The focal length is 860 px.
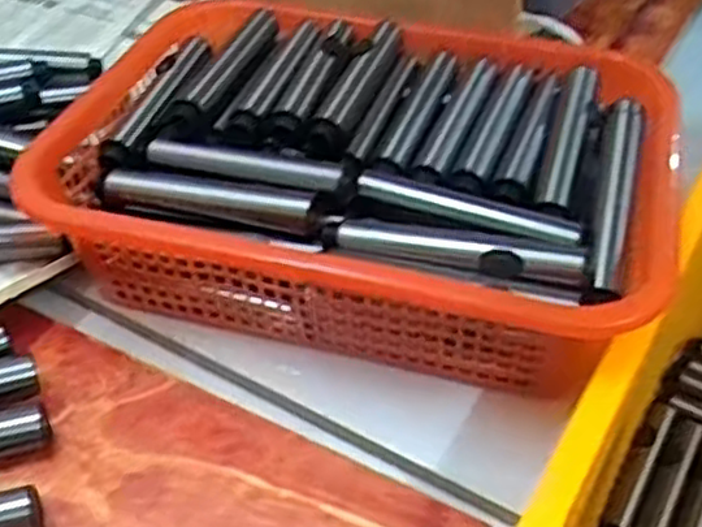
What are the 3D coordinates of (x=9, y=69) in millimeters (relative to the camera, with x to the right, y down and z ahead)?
(-279, -158, 702)

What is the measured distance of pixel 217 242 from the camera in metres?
0.493

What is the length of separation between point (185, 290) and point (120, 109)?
0.159 m

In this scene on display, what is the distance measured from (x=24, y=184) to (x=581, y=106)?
14.58 inches

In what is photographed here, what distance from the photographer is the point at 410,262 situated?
49.6 centimetres

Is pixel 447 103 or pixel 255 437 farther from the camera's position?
pixel 447 103

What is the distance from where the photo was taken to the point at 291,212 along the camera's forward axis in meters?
0.518

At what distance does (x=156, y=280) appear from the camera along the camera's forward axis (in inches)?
21.09

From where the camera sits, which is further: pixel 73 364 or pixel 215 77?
pixel 215 77

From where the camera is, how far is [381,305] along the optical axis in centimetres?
48.1

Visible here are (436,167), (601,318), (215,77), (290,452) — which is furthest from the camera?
(215,77)

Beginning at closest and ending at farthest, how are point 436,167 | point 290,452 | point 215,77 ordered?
1. point 290,452
2. point 436,167
3. point 215,77

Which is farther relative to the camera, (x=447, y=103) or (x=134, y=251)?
(x=447, y=103)

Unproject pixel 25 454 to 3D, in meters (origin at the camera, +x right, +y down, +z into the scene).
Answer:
(-0.186, 0.109, 0.492)

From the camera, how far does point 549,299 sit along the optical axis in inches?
18.38

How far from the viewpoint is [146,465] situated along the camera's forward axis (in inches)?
18.98

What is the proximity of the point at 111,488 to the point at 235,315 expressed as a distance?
0.127m

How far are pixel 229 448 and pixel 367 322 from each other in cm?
10.7

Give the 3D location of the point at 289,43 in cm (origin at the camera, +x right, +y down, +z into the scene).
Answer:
(-4.8, -16.9, 66.4)

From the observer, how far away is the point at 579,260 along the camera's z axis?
1.542ft

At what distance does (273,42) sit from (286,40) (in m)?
0.010

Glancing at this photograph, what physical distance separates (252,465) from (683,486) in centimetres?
42.1

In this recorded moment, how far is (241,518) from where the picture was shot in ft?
1.496
